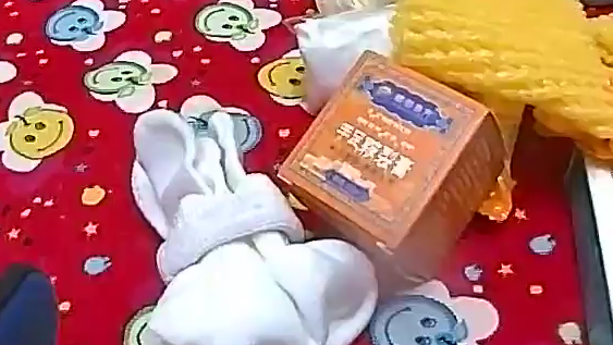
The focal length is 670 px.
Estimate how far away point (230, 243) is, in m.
0.169
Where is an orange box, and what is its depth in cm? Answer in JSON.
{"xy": [396, 161], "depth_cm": 18.0}
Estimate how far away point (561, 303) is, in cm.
19.4
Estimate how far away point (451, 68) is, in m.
0.194
